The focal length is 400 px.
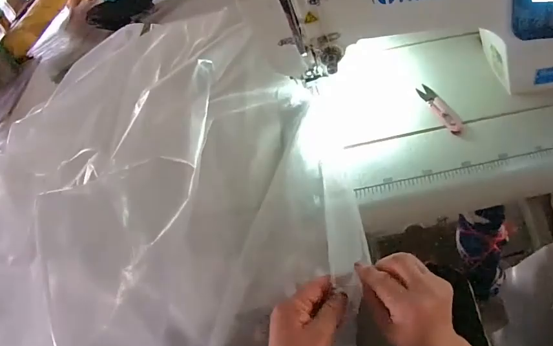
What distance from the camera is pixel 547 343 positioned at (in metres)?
0.589

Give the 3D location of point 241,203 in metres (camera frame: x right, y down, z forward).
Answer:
(-0.044, 0.037, 0.489)

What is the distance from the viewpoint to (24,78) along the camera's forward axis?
2.056 meters

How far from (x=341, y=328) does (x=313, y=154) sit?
0.736ft

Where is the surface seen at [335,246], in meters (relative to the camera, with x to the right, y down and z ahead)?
(0.061, 0.076, 0.407)

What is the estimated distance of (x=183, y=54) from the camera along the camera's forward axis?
2.263 ft

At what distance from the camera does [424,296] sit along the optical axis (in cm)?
31.2

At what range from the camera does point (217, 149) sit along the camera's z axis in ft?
1.758

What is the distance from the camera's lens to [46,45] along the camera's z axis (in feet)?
7.365

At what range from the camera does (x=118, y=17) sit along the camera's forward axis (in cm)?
229.0

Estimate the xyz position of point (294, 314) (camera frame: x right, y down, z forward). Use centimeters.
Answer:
(1.5, 12.5, 33.6)

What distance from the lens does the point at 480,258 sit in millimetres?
572

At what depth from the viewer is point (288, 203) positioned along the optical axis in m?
0.475
